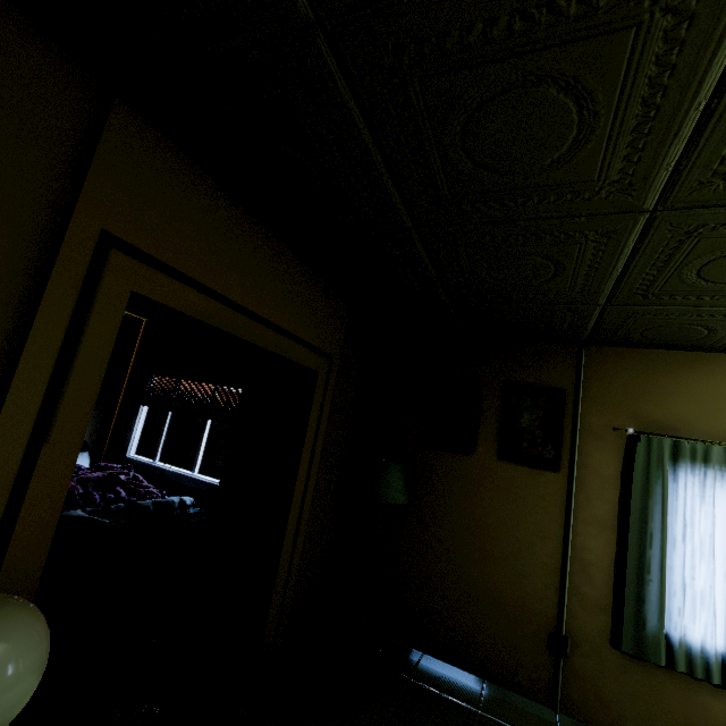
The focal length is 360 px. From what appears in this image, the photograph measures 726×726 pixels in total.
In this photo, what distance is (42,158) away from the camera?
1.20m

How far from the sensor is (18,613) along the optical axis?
828 mm

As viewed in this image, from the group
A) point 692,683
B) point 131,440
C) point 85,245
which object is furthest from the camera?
point 131,440

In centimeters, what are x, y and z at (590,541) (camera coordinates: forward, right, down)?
(282, 177, 139)

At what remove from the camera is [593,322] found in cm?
266

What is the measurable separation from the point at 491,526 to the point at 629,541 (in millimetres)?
967

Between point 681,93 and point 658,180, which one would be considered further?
point 658,180

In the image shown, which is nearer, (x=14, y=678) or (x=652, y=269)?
(x=14, y=678)

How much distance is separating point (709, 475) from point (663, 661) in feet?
4.27

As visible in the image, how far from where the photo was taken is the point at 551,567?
2.88 metres

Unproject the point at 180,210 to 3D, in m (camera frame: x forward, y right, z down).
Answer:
(1.62, -0.81, -0.68)

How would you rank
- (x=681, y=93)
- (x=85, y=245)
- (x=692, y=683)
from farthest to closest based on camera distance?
1. (x=692, y=683)
2. (x=85, y=245)
3. (x=681, y=93)

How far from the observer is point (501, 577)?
299cm

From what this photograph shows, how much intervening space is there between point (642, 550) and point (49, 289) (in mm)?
3761

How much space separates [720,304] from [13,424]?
335 centimetres

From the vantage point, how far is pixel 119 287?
1416 millimetres

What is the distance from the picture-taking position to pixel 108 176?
134 centimetres

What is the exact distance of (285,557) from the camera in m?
2.61

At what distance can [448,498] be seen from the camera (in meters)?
3.30

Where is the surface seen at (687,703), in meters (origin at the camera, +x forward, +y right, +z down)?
(2.41, 2.16, 2.26)

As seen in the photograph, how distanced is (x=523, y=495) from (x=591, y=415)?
87 cm

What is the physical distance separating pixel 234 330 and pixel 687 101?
196cm
